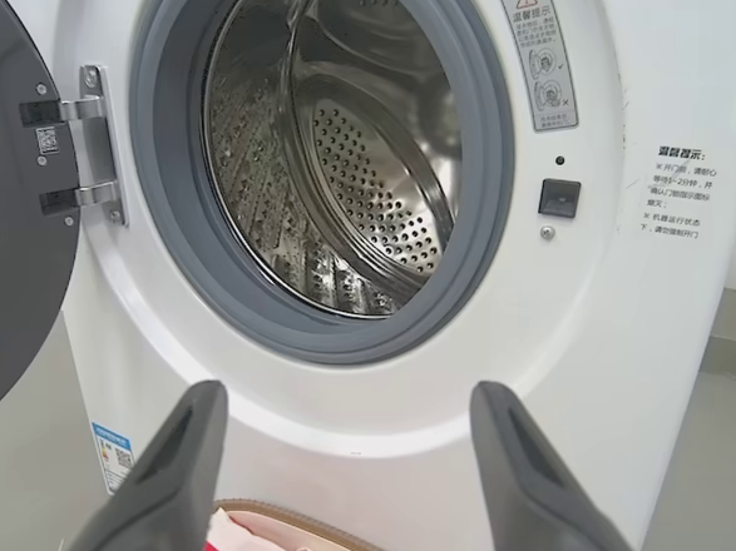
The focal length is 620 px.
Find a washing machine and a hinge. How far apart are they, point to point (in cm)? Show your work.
Washing machine: pixel (321, 123), depth ≈ 85.2 cm
Hinge: pixel (87, 110), depth ≈ 53.6 cm
Gap in the image plane ≈ 22.8 cm
Depth gap = 85.2 - 53.6 = 31.6 cm
Distance = √(gap in the image plane² + depth gap²) = √(22.8² + 31.6²) = 39.0 cm
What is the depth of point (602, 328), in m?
0.38
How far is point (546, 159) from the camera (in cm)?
37.2
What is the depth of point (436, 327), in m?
0.46
